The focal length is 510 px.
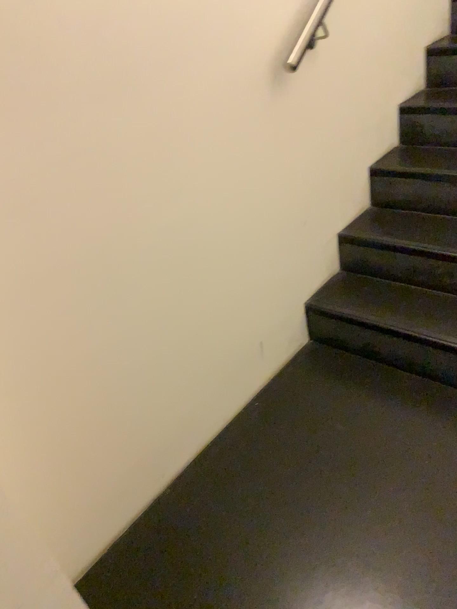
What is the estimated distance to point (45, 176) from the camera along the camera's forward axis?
3.39 feet

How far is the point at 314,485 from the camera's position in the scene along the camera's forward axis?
147cm

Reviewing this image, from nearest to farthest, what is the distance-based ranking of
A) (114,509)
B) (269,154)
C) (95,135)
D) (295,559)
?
(95,135)
(295,559)
(114,509)
(269,154)

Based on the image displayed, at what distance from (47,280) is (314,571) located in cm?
95

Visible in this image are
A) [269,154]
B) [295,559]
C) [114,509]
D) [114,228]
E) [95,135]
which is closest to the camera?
[95,135]

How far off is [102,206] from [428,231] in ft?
4.19

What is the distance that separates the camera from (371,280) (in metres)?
1.98

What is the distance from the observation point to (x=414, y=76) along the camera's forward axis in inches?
86.3

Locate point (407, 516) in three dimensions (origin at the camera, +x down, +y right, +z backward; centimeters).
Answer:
(57, 47, -133)

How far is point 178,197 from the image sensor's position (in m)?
1.33

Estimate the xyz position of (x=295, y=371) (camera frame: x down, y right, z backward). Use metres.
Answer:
(0.27, 0.25, -1.90)

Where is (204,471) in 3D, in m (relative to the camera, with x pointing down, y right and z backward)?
(0.54, -0.07, -1.59)

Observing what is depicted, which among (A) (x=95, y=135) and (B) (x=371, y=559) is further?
(B) (x=371, y=559)

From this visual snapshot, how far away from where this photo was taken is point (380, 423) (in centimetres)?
161

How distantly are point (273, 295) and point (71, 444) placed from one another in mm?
842

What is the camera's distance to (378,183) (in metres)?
2.09

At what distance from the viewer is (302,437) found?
1624mm

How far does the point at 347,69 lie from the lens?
70.0 inches

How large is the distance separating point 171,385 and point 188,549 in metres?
0.44

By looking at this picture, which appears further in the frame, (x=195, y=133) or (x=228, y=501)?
(x=228, y=501)

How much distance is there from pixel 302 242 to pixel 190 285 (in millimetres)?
564

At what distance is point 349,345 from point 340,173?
65cm

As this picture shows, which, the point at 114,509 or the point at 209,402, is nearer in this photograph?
the point at 114,509
